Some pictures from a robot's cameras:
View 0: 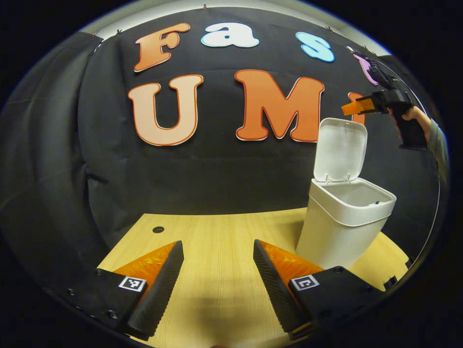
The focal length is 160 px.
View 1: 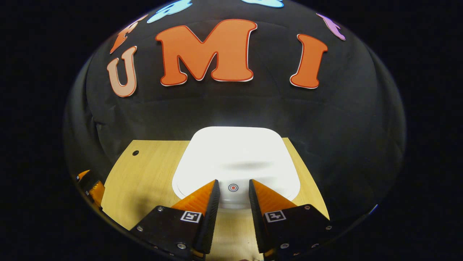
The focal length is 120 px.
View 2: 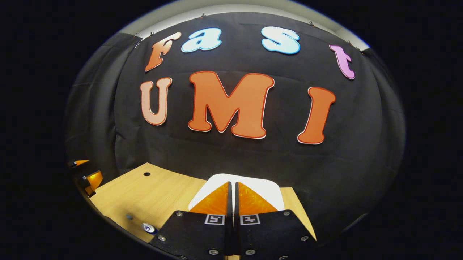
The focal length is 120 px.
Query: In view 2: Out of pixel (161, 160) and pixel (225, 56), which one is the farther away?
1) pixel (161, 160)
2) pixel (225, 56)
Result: 1) pixel (161, 160)
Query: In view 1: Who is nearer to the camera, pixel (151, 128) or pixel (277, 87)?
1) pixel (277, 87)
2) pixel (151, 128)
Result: 1) pixel (277, 87)
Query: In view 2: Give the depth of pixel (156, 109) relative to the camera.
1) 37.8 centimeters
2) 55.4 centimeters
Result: 2) 55.4 centimeters
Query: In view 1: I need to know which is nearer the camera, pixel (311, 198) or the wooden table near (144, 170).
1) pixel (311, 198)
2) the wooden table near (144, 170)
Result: 1) pixel (311, 198)
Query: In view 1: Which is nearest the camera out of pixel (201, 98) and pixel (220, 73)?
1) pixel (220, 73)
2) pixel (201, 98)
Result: 1) pixel (220, 73)
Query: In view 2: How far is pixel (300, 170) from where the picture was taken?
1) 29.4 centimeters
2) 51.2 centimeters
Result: 2) 51.2 centimeters
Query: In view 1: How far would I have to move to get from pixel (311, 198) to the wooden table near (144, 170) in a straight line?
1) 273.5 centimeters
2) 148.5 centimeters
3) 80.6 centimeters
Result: 3) 80.6 centimeters
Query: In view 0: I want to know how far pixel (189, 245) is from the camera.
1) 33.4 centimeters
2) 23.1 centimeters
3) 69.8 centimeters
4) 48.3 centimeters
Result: 4) 48.3 centimeters
